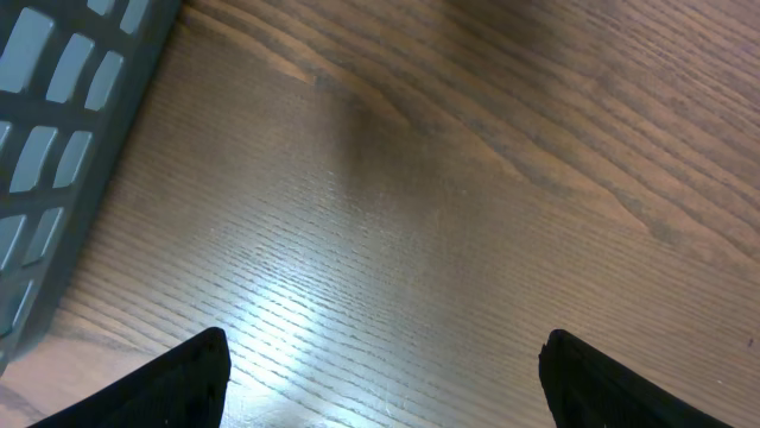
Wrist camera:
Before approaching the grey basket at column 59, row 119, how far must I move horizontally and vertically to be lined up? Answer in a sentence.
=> For the TCP to aim directly at the grey basket at column 59, row 119, the required in-plane correction is 12.3 cm left and 4.1 cm up.
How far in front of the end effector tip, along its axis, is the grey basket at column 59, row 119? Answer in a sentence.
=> Depth-wise, along the approach, the grey basket at column 59, row 119 lies in front of the fingers by 7.6 cm.
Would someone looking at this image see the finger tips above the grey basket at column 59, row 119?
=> No.
